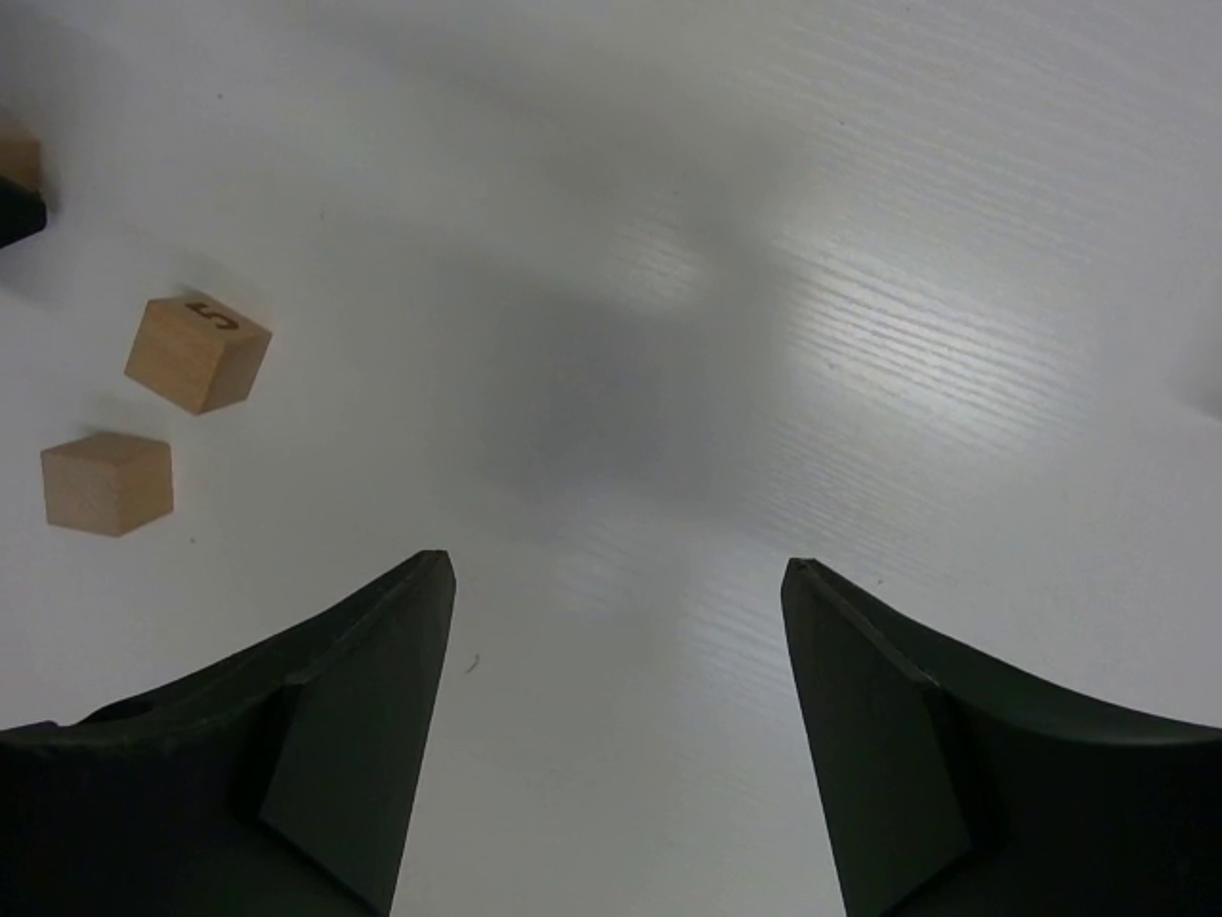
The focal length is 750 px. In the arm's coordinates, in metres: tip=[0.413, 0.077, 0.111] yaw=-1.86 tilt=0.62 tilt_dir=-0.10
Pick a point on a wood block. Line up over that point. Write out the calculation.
Wood block: pixel (107, 482)
Where the gripper would land: (659, 442)
Error right in the picture: about -0.198 m
Error up in the picture: about -0.014 m
Picture right, in the arm's axes = (cos(yaw), sin(yaw)) = (cos(-1.86), sin(-1.86)) = (-0.285, -0.958)
Picture up, in the arm's axes = (-sin(yaw), cos(yaw)) = (0.958, -0.285)
Move = error right * picture right + error up * picture up = -0.198 * (-0.285, -0.958) + (-0.014) * (0.958, -0.285) = (0.043, 0.194) m
New position = tip + move = (0.413, 0.077) + (0.043, 0.194) = (0.456, 0.271) m
Distance to move = sqrt(0.043^2 + 0.194^2) = 0.199 m
Lined up before the move (within 0.02 m)? 0.199 >= 0.02, so no
